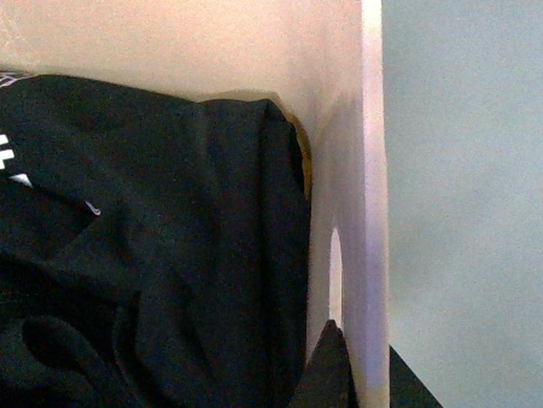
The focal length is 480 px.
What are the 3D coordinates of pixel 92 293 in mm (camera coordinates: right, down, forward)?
(-88, 45, 240)

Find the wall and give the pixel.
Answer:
[366,170]

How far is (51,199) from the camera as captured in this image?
250 millimetres

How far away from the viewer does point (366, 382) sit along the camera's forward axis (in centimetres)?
7.1

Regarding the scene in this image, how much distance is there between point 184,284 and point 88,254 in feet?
0.165

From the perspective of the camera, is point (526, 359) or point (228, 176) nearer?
point (228, 176)

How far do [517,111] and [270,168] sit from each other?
238mm

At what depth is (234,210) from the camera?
0.698 feet

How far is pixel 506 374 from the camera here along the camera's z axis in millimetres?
336

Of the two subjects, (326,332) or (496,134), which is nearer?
(326,332)

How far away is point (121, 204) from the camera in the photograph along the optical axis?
22.7 centimetres

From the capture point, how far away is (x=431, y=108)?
35.9 centimetres

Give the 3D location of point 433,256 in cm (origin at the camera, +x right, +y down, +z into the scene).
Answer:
(12.0, 3.9, 34.7)

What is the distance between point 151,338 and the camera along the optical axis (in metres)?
0.212

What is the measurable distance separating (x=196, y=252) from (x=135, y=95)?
3.65 inches

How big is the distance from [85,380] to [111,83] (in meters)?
0.147

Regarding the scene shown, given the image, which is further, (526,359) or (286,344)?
(526,359)

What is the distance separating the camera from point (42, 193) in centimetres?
25.0
